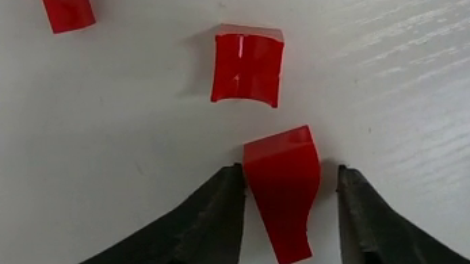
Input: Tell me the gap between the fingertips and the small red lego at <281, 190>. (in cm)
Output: 0.8 cm
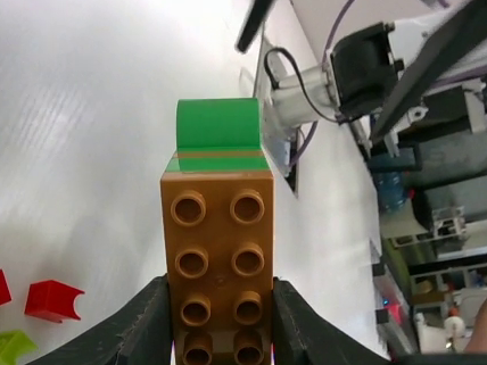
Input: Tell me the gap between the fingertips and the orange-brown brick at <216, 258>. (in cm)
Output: 2.2 cm
